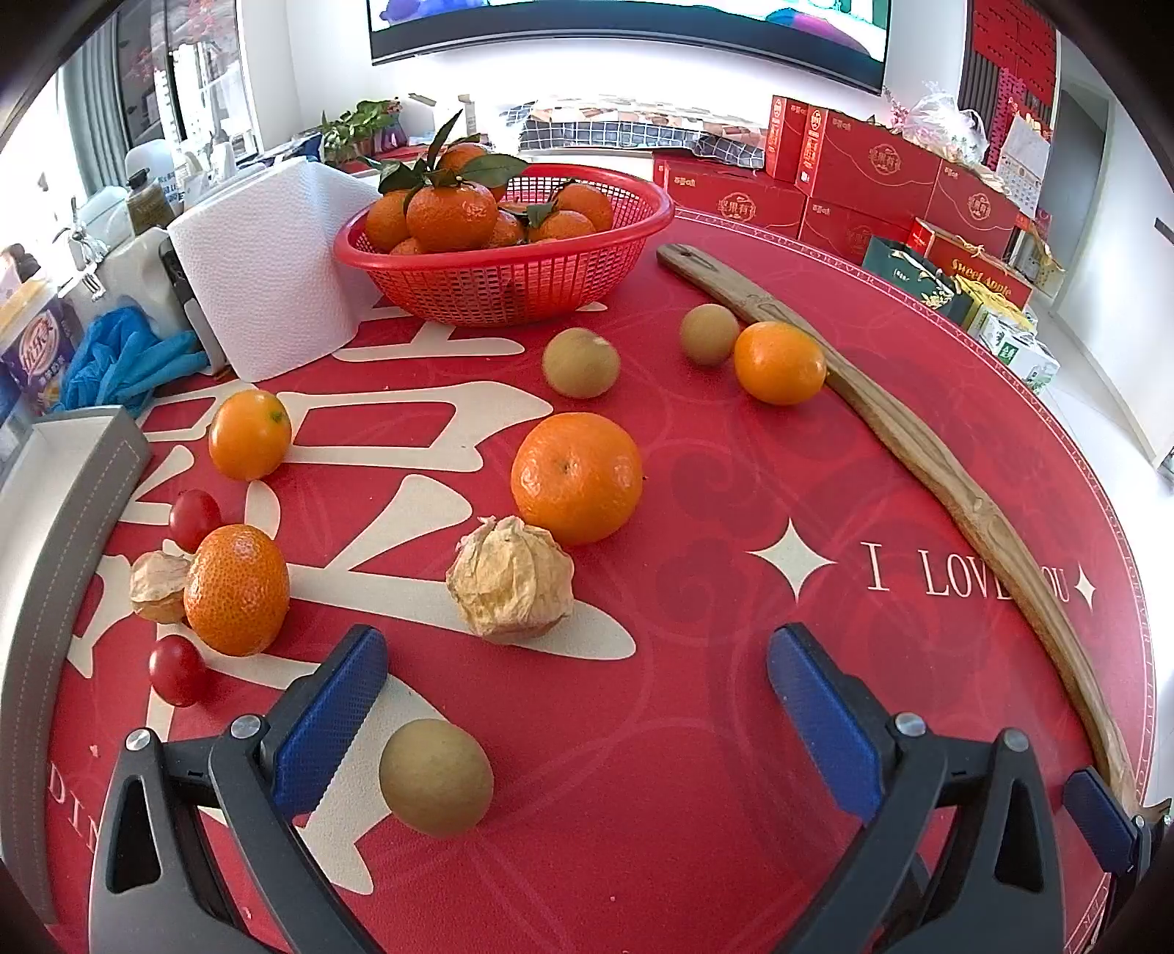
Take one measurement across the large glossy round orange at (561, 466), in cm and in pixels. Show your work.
True span ≈ 3.5 cm
Opposite edges: (522, 441), (633, 513)
Span in pixels = √((633 − 522)² + (513 − 441)²) = 132 px
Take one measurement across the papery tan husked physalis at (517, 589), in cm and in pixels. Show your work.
True span ≈ 3.0 cm
Opposite edges: (471, 532), (550, 630)
Span in pixels = √((550 − 471)² + (630 − 532)²) = 126 px
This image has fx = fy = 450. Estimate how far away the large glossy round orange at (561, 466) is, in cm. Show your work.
Depth = focal length × true span ÷ span in pixels = 450 × 3.5 ÷ 132 = 11.9 cm
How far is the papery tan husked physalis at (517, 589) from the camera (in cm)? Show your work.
Depth = focal length × true span ÷ span in pixels = 450 × 3.0 ÷ 126 = 10.7 cm
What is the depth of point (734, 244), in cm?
27.0
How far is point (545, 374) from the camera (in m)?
0.161
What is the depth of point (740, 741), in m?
0.097
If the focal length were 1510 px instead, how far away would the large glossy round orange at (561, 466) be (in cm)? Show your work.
Depth = focal length × true span ÷ span in pixels = 1510 × 3.5 ÷ 132 = 40.0 cm
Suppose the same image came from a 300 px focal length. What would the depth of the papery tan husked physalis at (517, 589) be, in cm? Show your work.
Depth = focal length × true span ÷ span in pixels = 300 × 3.0 ÷ 126 = 7.1 cm
